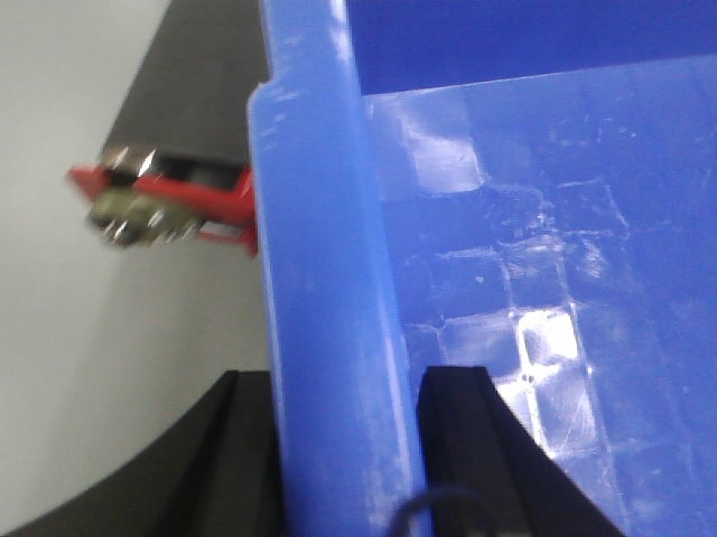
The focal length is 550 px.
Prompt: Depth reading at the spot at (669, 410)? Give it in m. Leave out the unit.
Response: 0.259

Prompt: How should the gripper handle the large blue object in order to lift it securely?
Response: It should close its fingers firmly on either side of the rim and keep the object level while lifting.

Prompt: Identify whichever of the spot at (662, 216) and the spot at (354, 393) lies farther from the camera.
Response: spot at (662, 216)

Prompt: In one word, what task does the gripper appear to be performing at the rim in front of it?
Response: Grasping

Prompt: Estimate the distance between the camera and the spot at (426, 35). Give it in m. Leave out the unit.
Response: 0.261

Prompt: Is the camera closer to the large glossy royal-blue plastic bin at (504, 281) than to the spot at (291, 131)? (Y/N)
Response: N

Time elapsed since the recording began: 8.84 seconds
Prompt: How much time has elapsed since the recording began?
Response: 8.84 seconds

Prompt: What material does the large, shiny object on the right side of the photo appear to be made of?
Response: It appears to be made of glossy plastic.

